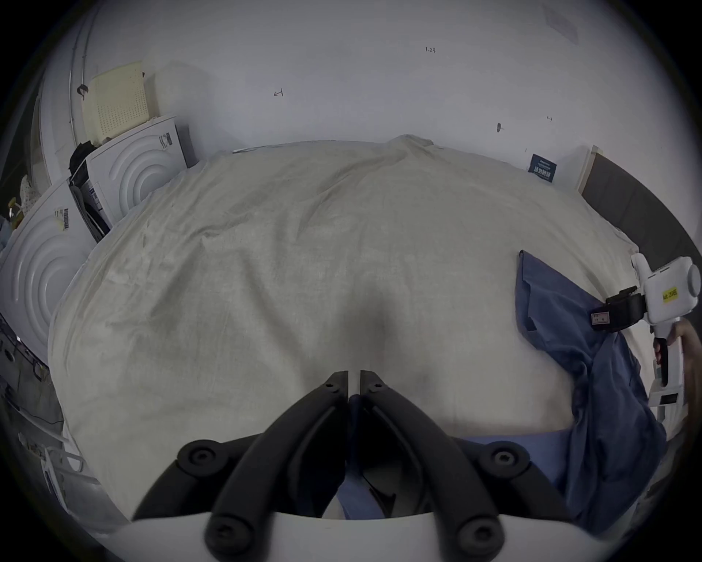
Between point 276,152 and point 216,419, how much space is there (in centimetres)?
78.6

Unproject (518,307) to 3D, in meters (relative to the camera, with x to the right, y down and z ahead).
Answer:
(0.194, 0.030, 0.191)

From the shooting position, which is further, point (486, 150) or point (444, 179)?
point (486, 150)

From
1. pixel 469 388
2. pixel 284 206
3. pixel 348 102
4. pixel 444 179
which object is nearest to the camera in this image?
pixel 469 388

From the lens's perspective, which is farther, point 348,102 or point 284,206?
point 348,102

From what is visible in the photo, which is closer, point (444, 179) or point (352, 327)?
point (352, 327)

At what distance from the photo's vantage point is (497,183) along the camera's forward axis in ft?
1.447

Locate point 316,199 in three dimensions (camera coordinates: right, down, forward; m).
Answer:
(-0.057, -0.135, 0.325)

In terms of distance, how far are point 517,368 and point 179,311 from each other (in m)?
0.363

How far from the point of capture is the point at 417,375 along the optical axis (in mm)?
152

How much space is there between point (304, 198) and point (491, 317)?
32.7cm

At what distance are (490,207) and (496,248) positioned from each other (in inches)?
5.66

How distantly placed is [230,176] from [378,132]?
626 mm

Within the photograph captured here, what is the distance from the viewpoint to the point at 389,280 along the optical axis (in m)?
0.216

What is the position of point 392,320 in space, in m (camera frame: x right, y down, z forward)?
(0.038, 0.036, 0.186)

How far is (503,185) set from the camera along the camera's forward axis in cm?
44.1

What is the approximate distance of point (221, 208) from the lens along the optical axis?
1.090 feet

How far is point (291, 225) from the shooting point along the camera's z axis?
0.277 meters

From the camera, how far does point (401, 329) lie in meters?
0.180

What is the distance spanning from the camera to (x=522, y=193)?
42.3cm

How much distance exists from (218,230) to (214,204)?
133 mm

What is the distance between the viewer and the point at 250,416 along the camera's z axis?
0.127 metres

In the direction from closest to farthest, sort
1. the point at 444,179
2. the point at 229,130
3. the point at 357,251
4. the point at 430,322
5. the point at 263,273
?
the point at 430,322, the point at 263,273, the point at 357,251, the point at 444,179, the point at 229,130
